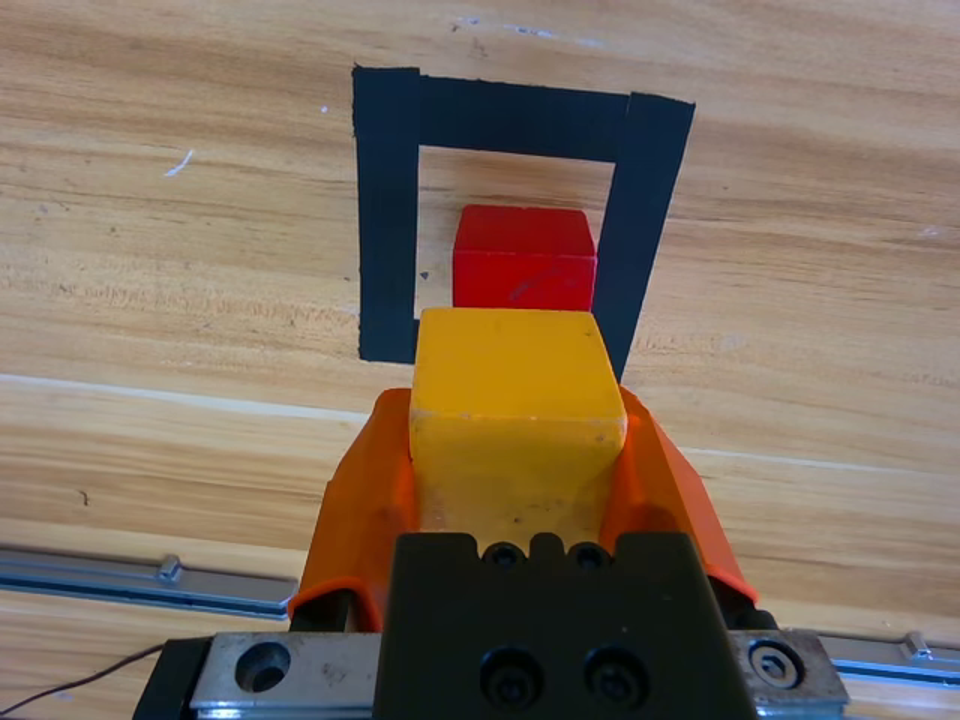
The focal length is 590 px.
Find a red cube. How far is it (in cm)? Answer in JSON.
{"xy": [524, 255], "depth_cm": 16.0}
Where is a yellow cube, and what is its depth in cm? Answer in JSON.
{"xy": [518, 402], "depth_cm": 12.1}
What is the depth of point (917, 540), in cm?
26.7
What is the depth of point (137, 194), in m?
0.20
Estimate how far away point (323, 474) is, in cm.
26.4
